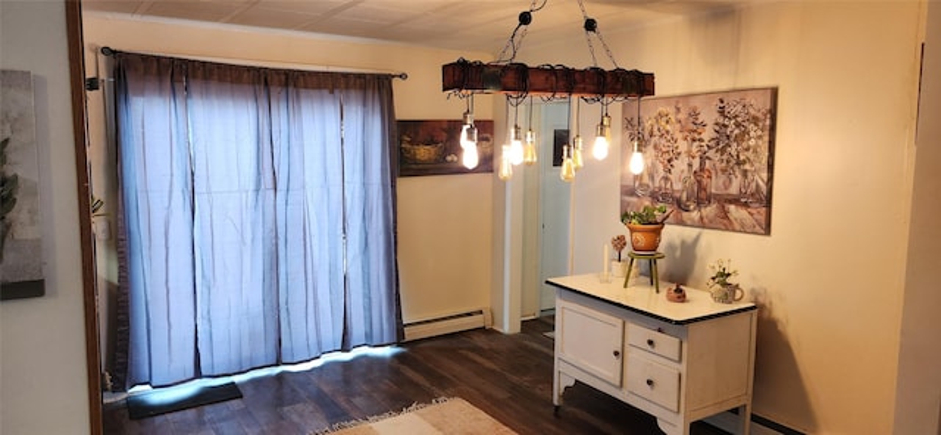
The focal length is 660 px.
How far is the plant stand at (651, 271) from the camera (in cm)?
354.4
